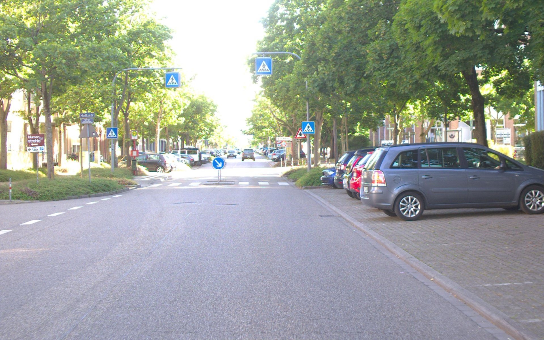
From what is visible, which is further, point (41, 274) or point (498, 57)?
point (498, 57)

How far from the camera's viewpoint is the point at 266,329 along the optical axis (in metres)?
8.49

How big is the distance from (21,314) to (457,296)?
15.3 feet

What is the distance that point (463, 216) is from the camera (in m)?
21.2

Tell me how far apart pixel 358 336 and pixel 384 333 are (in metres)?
0.32

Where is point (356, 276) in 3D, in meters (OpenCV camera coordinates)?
(1.10, 1.39, 12.34)

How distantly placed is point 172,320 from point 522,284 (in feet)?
13.8

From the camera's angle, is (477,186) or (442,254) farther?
(477,186)

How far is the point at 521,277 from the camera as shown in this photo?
11.5m

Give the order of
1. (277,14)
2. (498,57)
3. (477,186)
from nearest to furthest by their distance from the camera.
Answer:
(477,186) → (498,57) → (277,14)

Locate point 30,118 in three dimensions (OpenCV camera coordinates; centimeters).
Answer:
(-1857, -367, 7531)

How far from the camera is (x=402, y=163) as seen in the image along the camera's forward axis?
20.4m

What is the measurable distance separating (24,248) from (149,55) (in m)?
45.0

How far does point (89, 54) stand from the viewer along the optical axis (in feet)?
121

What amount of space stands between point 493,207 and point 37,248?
952 centimetres

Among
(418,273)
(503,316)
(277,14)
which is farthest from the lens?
(277,14)

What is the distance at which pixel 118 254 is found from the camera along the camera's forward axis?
49.3ft

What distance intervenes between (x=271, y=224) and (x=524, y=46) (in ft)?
34.6

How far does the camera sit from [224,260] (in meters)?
14.1

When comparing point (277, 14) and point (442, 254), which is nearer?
point (442, 254)

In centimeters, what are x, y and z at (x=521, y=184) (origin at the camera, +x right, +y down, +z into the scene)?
(530, 38, 2049)

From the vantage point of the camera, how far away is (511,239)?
630 inches

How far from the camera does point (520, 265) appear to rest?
12.6m
